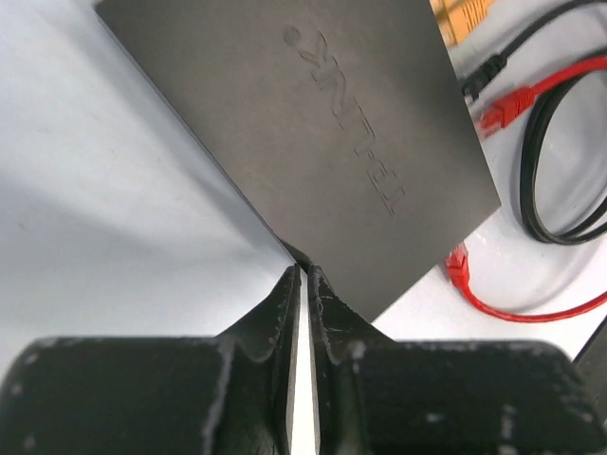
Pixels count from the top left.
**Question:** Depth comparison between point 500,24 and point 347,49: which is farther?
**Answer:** Point 500,24, it's more distant.

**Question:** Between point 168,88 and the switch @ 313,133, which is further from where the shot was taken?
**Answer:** It's the switch @ 313,133.

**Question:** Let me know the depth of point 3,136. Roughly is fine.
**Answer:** Point 3,136 sits about 12 centimetres away.

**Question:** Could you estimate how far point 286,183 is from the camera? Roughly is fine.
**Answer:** I'd say 14 centimetres.

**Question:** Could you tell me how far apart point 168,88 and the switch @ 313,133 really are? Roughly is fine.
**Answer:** The distance is about 5 centimetres.

